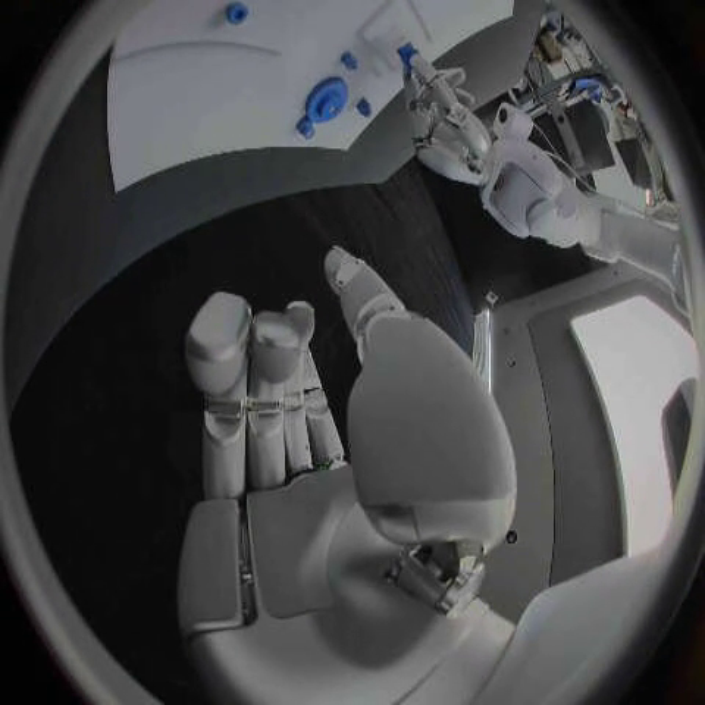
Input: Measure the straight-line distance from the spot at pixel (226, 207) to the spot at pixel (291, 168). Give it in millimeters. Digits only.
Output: 127
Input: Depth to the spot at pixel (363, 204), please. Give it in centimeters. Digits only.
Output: 121.8
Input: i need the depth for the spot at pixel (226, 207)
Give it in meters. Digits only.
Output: 0.258
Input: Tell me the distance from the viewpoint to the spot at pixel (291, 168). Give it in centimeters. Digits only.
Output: 28.9
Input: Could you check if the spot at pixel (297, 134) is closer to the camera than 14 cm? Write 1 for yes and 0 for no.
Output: 0
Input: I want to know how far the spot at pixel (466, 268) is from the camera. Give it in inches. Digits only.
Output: 100.3
